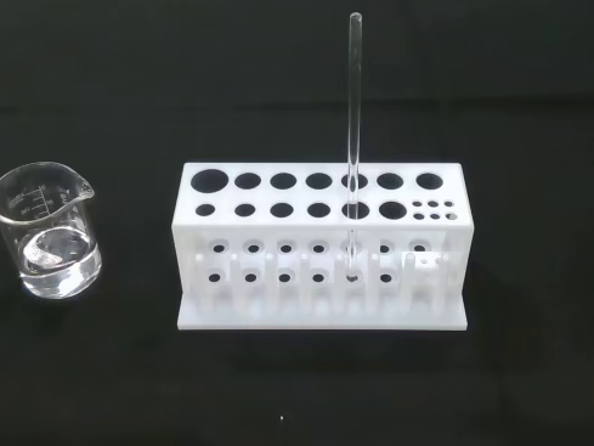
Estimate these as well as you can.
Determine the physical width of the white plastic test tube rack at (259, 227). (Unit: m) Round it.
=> 0.13
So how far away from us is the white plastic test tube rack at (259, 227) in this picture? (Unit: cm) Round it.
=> 56
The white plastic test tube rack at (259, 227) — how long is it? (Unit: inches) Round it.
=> 9
